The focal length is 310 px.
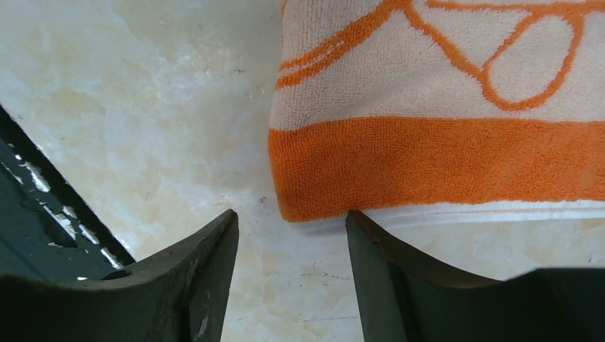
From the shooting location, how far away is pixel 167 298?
66 millimetres

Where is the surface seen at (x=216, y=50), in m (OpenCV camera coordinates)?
(-0.040, -0.058, 0.144)

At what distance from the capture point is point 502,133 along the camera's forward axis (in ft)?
0.507

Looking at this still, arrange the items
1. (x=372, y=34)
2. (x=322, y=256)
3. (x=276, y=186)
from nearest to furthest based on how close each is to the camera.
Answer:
(x=372, y=34), (x=276, y=186), (x=322, y=256)

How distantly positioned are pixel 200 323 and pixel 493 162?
155 millimetres

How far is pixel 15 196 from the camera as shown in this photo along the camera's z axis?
15.8 centimetres

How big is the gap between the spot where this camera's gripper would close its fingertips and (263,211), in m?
0.035

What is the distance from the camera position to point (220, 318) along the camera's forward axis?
0.114 meters

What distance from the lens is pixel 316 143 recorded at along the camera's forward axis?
0.147m

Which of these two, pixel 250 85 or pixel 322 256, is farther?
pixel 322 256

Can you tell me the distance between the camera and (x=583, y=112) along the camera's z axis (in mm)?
154

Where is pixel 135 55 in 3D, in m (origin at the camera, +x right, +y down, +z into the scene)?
(-0.077, -0.054, 0.141)

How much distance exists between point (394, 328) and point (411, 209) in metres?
0.098

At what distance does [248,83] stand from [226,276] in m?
0.090

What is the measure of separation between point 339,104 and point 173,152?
0.292 feet

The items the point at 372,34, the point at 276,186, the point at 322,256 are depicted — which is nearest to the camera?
the point at 372,34

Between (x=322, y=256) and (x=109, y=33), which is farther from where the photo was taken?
(x=322, y=256)

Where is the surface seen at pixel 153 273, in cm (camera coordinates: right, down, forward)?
(-3.5, 2.4, 7.2)

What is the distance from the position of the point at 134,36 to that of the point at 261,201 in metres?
0.101

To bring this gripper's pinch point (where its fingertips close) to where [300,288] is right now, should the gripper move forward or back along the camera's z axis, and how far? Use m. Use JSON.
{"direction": "forward", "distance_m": 0.053}

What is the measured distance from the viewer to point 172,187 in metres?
0.167

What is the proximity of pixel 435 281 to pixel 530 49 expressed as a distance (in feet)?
0.444

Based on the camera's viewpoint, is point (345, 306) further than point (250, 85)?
Yes

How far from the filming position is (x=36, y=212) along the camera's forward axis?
0.533ft

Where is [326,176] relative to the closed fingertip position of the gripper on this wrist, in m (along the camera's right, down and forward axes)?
(0.016, -0.019, 0.005)

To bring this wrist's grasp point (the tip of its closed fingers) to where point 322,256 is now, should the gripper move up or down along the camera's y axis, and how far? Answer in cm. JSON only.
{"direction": "down", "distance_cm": 3.2}

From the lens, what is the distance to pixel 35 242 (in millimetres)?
168
